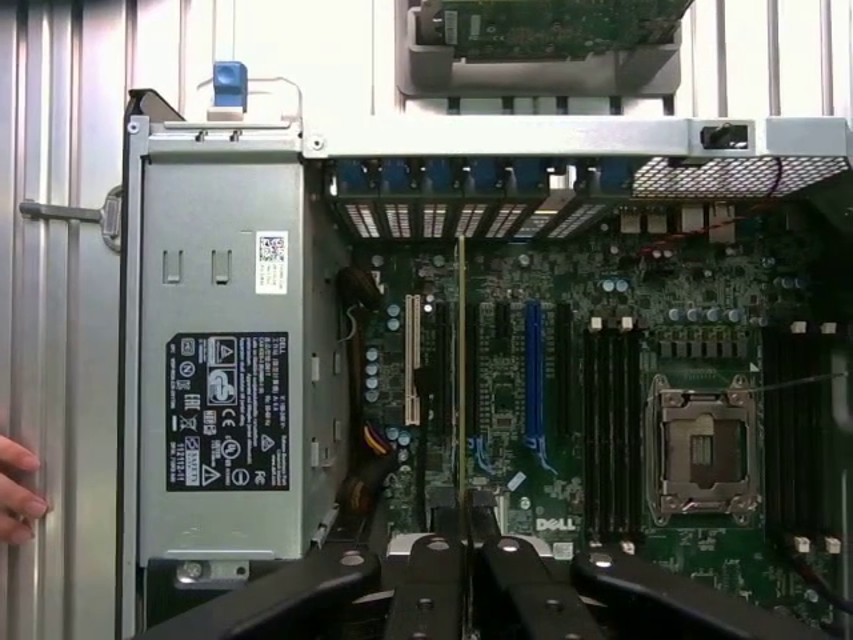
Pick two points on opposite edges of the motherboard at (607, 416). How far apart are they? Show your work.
True size ≈ 31.4 cm
Edges: (367, 419), (825, 415)
Size in the image = sqrt((825 - 367)^2 + (419 - 415)^2) = 458 px
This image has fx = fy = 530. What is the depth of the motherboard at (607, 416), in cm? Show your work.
Depth = focal length * true size / size in the image = 530 * 31.4 / 458 = 36.3 cm
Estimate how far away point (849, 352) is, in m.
0.348
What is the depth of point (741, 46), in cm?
38.8
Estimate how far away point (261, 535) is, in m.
0.211
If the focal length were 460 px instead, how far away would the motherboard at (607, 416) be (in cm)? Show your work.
Depth = focal length * true size / size in the image = 460 * 31.4 / 458 = 31.5 cm
